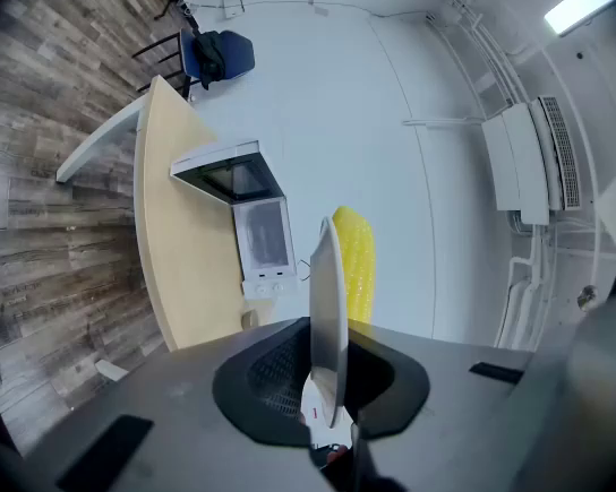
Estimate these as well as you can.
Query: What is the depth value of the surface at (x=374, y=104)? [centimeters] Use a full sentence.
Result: The surface at (x=374, y=104) has a depth from the camera of 102.6 cm.
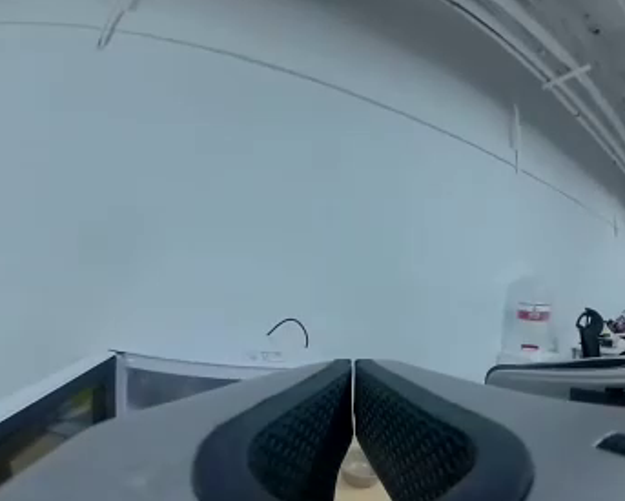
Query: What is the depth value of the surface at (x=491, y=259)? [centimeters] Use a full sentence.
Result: The surface at (x=491, y=259) has a depth from the camera of 139.1 cm.
